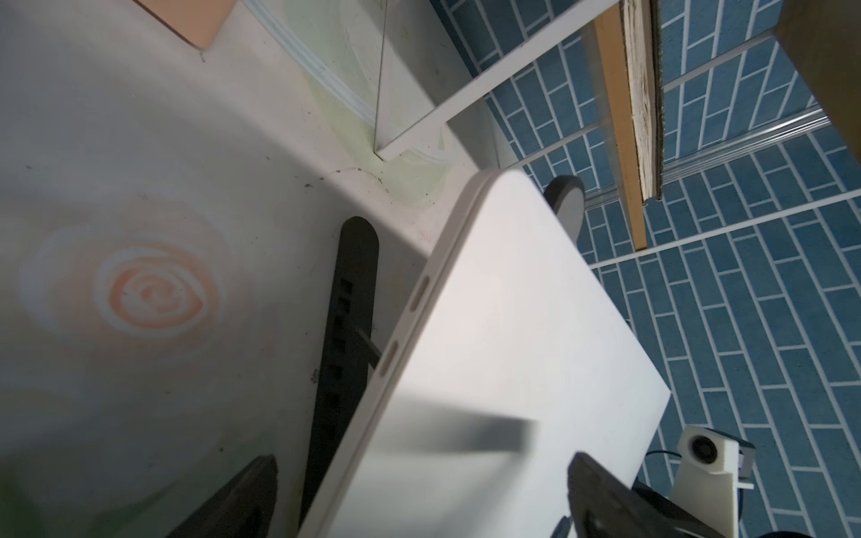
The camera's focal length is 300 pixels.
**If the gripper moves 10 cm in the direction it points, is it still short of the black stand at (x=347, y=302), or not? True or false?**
False

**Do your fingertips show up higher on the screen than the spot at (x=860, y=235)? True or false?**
False.

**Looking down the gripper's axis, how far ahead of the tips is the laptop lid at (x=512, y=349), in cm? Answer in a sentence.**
The along-axis distance from the fingertips to the laptop lid at (x=512, y=349) works out to 0.6 cm.

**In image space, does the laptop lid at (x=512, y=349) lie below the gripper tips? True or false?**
False.

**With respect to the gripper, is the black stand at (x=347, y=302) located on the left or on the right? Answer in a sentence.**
To line up with the black stand at (x=347, y=302), the gripper must shift left.

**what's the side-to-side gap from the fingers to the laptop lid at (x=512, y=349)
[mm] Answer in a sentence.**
The left-right offset of the laptop lid at (x=512, y=349) with respect to the end effector is 25 mm to the right.

